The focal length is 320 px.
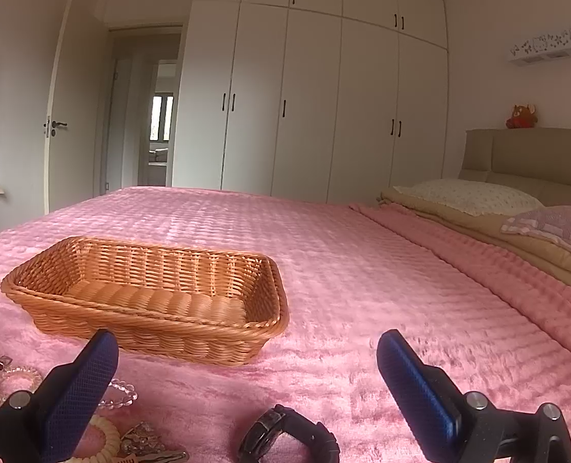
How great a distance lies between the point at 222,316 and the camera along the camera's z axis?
346mm

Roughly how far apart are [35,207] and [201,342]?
2285 mm

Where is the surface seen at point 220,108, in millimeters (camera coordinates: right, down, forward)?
(-429, -856, 2039)

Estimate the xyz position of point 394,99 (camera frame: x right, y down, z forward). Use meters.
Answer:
(0.851, -1.009, 2.162)

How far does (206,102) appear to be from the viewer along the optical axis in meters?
2.014

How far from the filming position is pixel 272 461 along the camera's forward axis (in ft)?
0.562

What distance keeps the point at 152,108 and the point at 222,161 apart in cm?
237.5

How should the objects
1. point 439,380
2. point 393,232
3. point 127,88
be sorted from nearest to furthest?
point 439,380, point 393,232, point 127,88

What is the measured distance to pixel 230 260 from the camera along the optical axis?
409mm

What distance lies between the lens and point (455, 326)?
407 mm

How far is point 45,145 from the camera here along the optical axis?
173.3cm

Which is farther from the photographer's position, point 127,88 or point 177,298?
point 127,88

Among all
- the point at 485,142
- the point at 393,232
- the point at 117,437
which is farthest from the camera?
the point at 485,142

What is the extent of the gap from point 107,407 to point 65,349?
94 millimetres

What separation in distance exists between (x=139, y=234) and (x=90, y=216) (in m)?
0.235

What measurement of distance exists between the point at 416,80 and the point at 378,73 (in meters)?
0.339

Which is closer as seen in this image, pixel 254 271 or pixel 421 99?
pixel 254 271

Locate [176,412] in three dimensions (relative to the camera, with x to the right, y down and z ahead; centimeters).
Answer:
(-7.9, 13.7, 19.9)

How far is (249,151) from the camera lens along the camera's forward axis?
2137 mm

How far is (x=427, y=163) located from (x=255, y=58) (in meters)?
1.528

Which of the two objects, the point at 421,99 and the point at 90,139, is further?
the point at 90,139

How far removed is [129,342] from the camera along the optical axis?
25.4 centimetres

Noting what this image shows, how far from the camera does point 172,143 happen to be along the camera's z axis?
2175mm
